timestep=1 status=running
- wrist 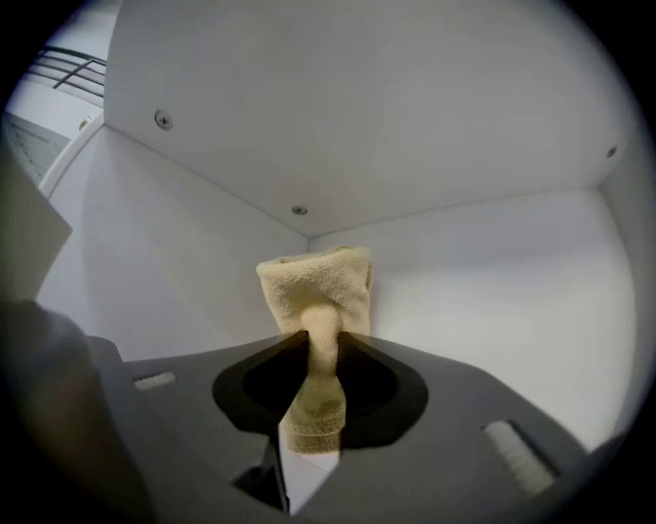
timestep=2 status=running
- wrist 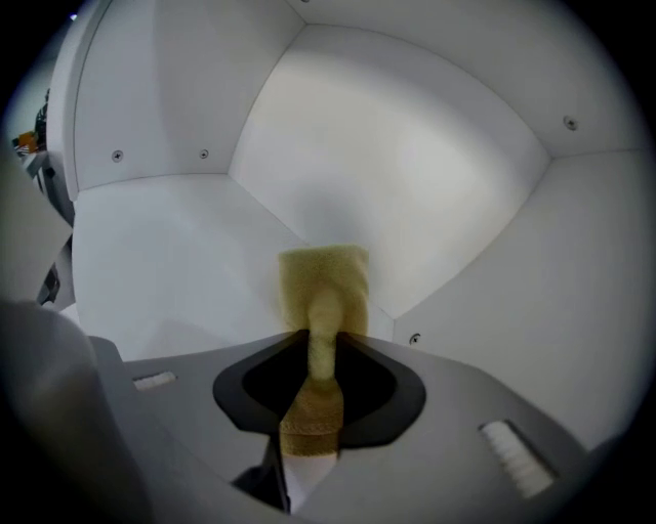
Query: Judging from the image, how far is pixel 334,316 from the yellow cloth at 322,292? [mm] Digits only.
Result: 20
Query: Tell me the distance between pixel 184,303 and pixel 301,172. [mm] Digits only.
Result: 192
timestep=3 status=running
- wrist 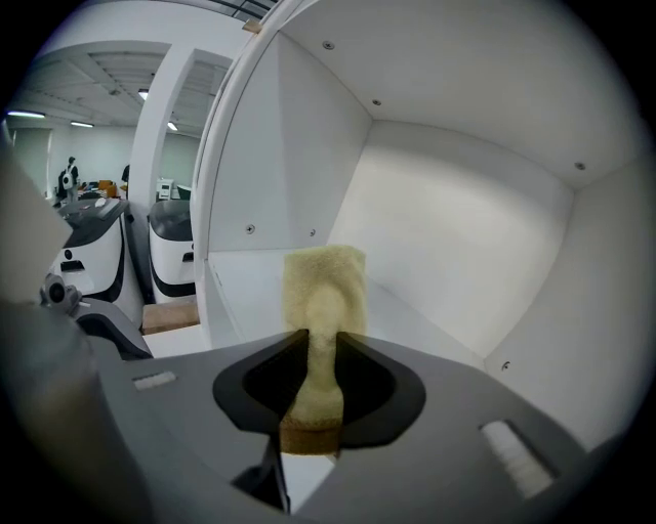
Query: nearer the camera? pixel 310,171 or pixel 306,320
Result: pixel 306,320
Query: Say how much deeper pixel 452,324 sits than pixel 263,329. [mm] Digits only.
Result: 71
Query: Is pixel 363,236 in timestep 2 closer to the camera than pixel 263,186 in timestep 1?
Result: no
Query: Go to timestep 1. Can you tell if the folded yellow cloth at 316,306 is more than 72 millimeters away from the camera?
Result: yes
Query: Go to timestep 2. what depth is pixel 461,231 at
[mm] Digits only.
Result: 137
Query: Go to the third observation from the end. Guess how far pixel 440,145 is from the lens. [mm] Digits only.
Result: 64
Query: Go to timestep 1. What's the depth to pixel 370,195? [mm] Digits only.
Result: 117
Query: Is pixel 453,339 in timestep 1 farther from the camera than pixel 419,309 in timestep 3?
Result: no
